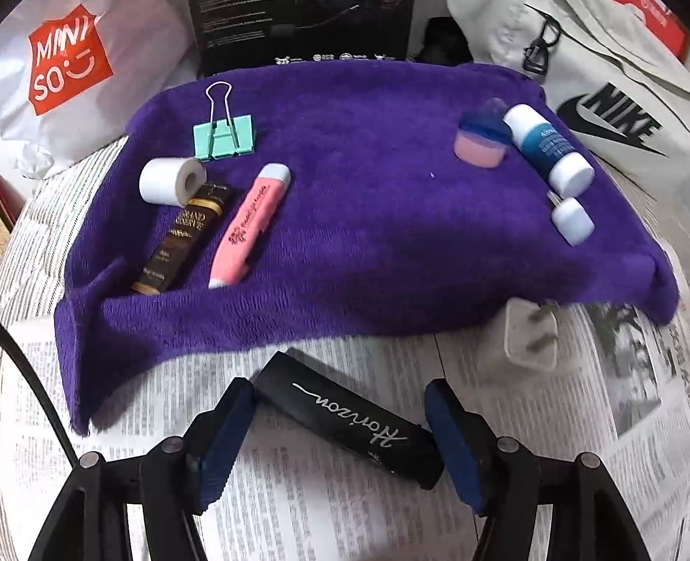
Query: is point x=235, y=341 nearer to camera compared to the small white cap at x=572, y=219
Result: Yes.
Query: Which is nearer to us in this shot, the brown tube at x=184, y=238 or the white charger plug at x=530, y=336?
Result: Closer: the white charger plug
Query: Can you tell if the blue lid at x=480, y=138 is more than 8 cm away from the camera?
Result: Yes.
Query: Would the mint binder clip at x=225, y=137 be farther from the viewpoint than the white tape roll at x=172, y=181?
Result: Yes.
